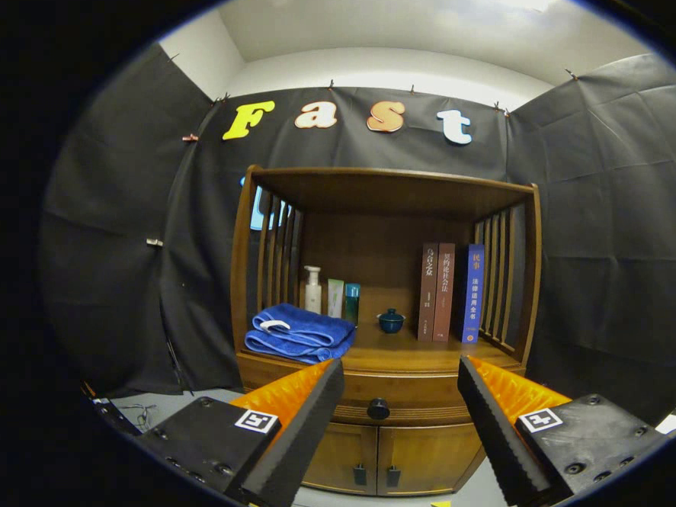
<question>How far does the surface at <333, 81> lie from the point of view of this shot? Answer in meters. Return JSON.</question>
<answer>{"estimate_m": 1.253}</answer>
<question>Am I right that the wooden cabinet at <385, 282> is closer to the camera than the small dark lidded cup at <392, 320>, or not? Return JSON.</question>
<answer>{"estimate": false}</answer>
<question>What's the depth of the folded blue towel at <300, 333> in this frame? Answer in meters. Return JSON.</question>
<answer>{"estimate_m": 0.432}</answer>
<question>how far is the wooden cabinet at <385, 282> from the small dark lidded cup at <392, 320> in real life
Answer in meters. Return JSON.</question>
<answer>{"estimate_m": 0.159}</answer>
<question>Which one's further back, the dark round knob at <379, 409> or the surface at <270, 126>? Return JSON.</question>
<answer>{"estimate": "surface at <270, 126>"}</answer>
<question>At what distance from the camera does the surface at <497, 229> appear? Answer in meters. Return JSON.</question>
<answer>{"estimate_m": 0.512}</answer>
